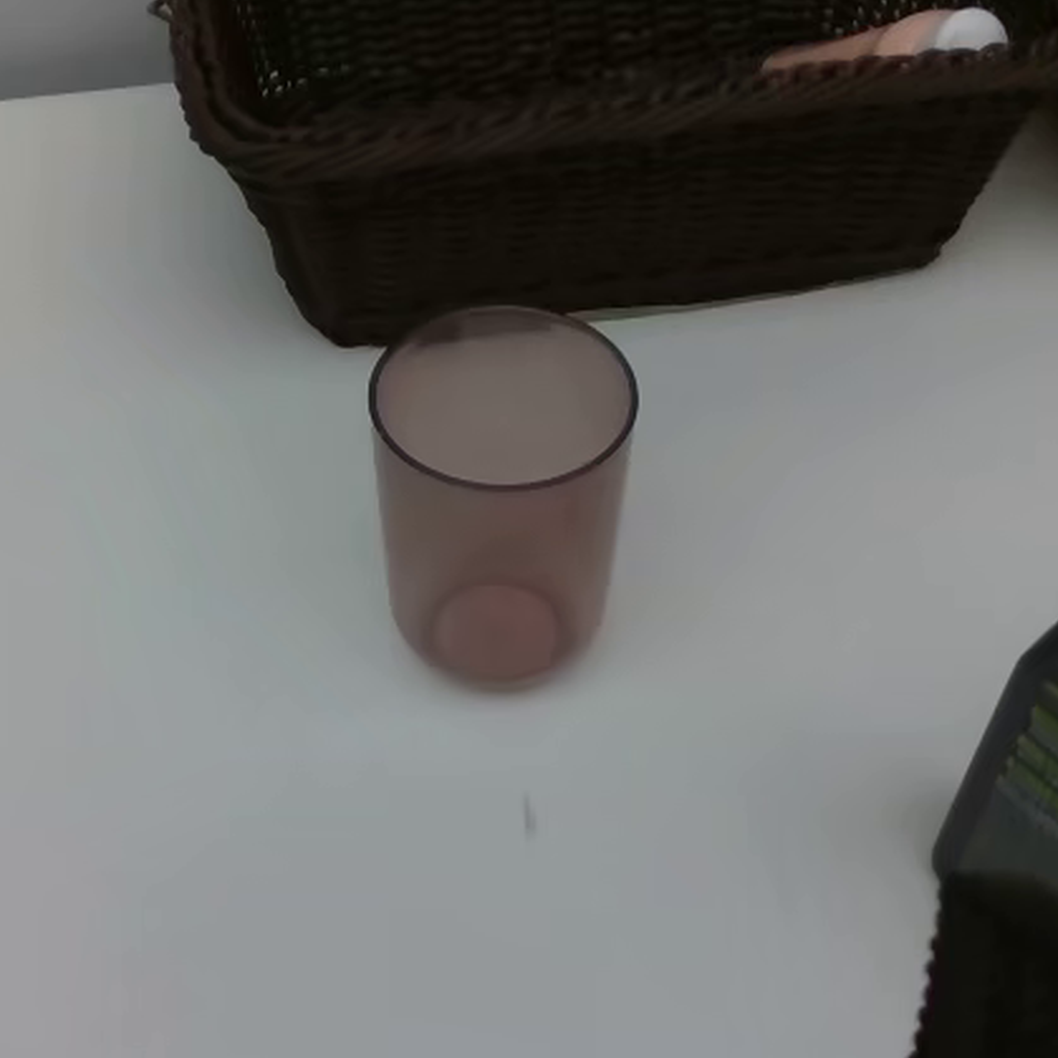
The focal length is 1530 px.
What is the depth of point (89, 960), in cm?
40.7
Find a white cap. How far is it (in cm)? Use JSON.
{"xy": [970, 29], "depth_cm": 51.3}
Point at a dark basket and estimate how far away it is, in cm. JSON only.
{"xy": [453, 122], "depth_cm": 46.7}
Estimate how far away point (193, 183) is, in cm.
62.4
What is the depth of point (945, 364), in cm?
54.1
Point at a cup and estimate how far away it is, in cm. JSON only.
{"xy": [503, 407], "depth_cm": 42.9}
